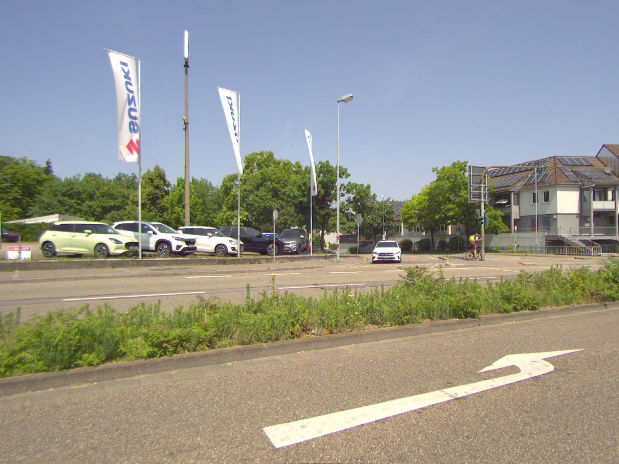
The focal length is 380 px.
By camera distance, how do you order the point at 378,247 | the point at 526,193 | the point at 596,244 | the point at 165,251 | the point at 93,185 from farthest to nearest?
1. the point at 93,185
2. the point at 526,193
3. the point at 596,244
4. the point at 378,247
5. the point at 165,251

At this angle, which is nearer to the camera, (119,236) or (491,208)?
(119,236)

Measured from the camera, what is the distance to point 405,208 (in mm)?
57646

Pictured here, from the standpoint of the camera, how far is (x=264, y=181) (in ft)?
137

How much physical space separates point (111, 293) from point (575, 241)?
4524 centimetres

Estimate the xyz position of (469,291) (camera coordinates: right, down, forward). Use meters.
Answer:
(3.40, 1.22, 7.95)

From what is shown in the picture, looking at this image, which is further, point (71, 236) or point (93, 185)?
point (93, 185)

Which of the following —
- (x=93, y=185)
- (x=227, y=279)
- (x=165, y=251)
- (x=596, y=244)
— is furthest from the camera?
(x=93, y=185)

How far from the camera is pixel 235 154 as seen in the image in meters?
17.9

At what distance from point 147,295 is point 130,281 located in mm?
2586

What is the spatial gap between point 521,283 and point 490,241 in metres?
46.4

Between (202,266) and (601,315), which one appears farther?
(202,266)

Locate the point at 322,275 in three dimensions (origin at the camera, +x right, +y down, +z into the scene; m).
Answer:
(0.47, 1.47, 13.30)

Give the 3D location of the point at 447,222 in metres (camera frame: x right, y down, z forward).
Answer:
(21.94, -1.41, 59.79)

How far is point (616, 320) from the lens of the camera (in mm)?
6838

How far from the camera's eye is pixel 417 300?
6.43 metres

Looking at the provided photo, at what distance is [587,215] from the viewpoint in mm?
42158

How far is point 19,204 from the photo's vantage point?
66484 millimetres

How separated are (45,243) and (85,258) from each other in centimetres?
313

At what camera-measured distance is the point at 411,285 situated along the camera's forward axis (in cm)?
725

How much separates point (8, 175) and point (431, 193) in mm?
67758

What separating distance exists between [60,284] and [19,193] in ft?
230

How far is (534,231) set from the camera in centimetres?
4392
